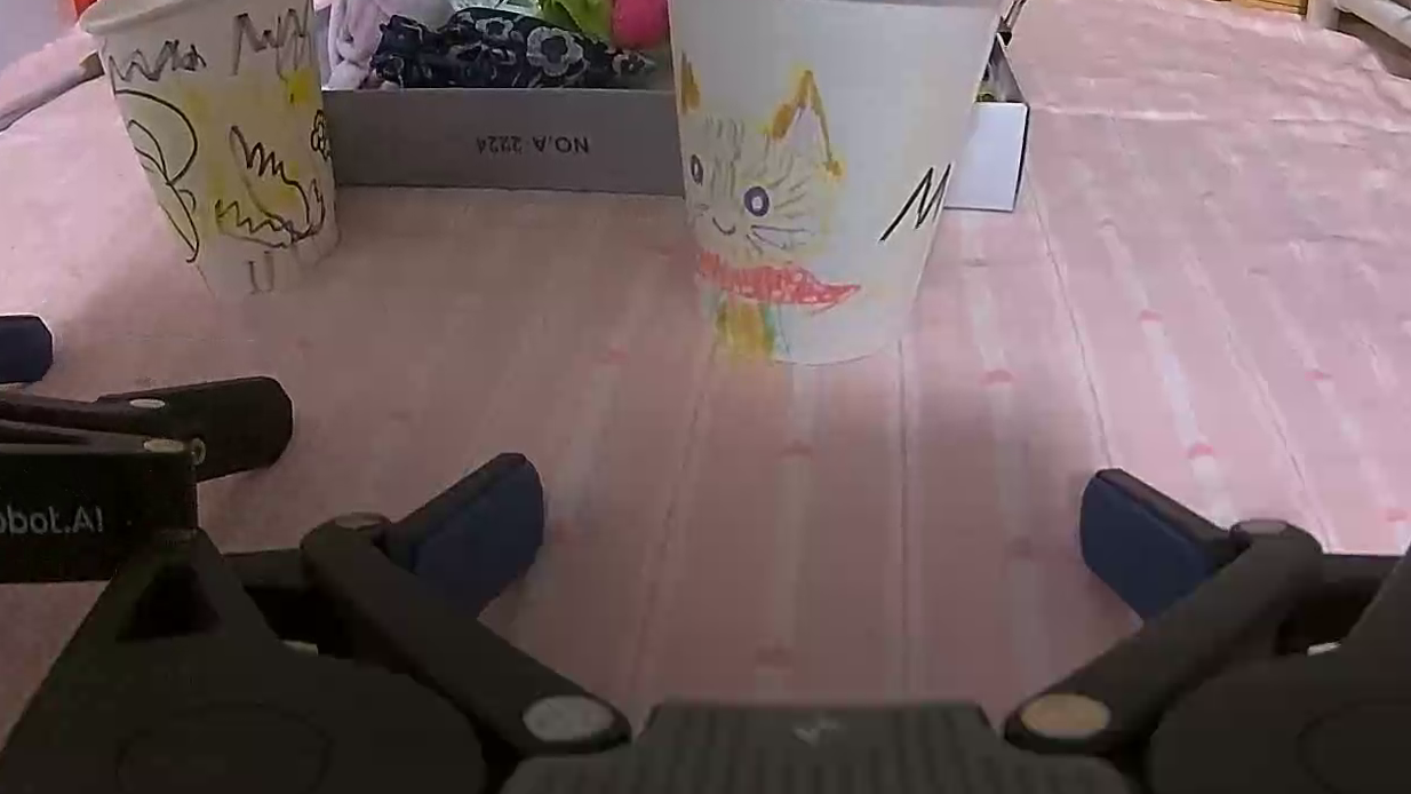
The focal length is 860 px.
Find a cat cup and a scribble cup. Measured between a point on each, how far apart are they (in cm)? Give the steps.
Cat cup: pixel (821, 145), depth ≈ 16.3 cm
Scribble cup: pixel (215, 111), depth ≈ 17.7 cm
Offset across the image ≈ 15.7 cm
Depth offset = 17.7 − 16.3 = 1.4 cm
Straight-line distance = √(offset across the image² + depth offset²) = √(15.7² + 1.4²) = 15.8 cm
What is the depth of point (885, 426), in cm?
17.5
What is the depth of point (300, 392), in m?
0.17
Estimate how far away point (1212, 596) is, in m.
0.07
